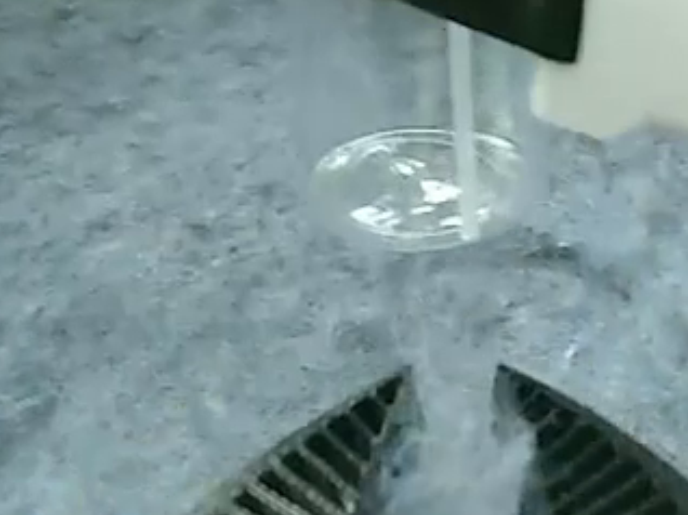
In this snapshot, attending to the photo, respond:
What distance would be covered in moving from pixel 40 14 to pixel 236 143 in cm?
8.8

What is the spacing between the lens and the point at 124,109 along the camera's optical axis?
0.28m

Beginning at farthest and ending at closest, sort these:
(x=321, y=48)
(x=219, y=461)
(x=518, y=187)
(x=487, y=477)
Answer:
1. (x=321, y=48)
2. (x=518, y=187)
3. (x=219, y=461)
4. (x=487, y=477)

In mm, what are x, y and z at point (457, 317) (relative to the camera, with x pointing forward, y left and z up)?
(228, -27, -14)

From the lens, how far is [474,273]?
0.23 meters

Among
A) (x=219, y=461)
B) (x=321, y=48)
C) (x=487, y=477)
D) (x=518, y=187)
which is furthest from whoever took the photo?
(x=321, y=48)

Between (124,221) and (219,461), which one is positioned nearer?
(219,461)

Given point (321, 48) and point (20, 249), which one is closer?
point (20, 249)

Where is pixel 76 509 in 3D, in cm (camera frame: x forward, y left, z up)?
(21.2, 5.4, -5.1)

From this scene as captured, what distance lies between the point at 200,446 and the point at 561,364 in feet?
0.27

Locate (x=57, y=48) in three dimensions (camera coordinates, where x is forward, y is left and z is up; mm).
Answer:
(302, 84, 62)

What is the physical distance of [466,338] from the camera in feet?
0.74

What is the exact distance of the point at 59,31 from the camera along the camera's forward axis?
307 millimetres

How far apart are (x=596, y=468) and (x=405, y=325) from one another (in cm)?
12.3

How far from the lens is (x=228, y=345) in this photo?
0.23 m

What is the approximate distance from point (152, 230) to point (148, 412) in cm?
5.2

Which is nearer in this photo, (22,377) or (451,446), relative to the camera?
(451,446)

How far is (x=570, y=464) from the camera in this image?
0.11 m

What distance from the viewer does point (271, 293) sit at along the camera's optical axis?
0.24m

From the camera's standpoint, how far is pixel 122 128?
0.28 m

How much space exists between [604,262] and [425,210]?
1.86 inches

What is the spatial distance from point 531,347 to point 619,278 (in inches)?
1.16

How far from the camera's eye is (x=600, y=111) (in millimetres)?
89
